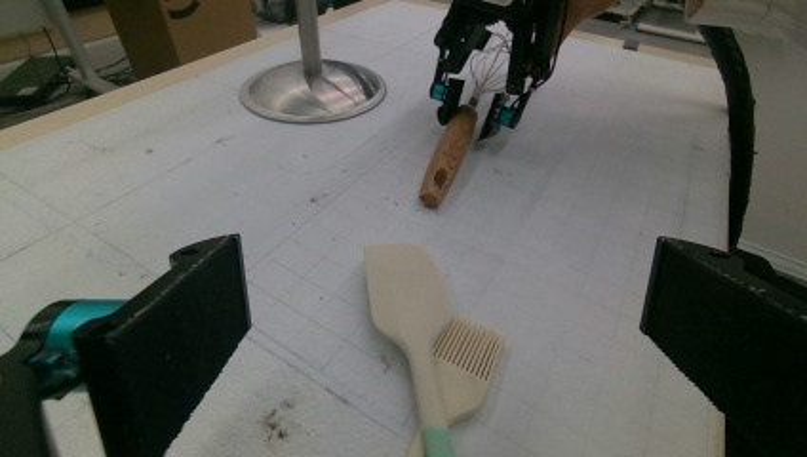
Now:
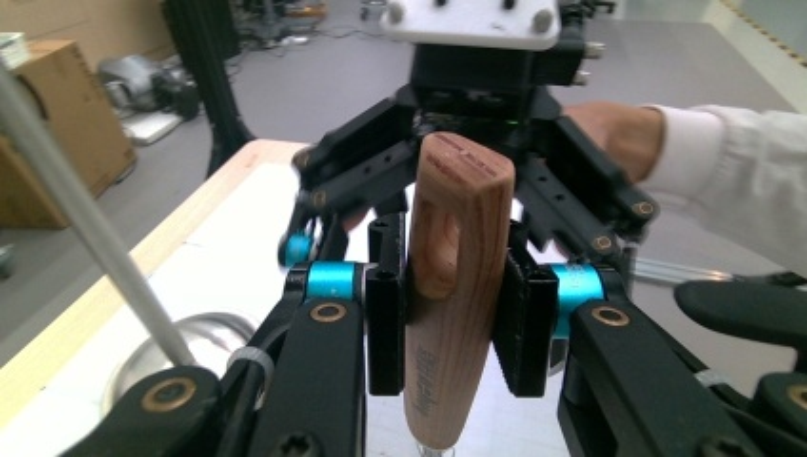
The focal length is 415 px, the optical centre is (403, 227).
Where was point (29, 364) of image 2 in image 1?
[188, 66]
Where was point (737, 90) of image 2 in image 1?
out of view
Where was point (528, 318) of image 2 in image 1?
on the gripper
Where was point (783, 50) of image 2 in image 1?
out of view
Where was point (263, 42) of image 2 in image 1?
out of view
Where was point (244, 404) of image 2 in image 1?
on the gripper
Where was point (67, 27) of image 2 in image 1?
out of view
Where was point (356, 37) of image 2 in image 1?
out of view
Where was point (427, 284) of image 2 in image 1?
moved
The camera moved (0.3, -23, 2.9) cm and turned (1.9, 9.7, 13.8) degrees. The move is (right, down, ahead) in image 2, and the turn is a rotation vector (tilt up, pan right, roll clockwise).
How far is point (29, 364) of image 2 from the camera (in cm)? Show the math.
Match in image 1: (188, 66)
Lens distortion: small
Corrected for the turn = (188, 66) rotated by (-1.9, -9.7, -13.8) degrees = (57, 134)
Disparity in y = 134 − 364 = -230 px
Pixels from centre = 134 − 227 = -93 px
Depth = (focal length × move down − pixels from centre × move ahead) / disparity = (415 × (-23) − (-93) × 2.9) / (-230) = (-9545 − (-269.7)) / (-230) = -9275.3 / (-230) = 40.3 cm
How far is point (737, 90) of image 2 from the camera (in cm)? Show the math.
Match in image 1: out of view, so can't triangulate
Depth ≈ 227.5 cm
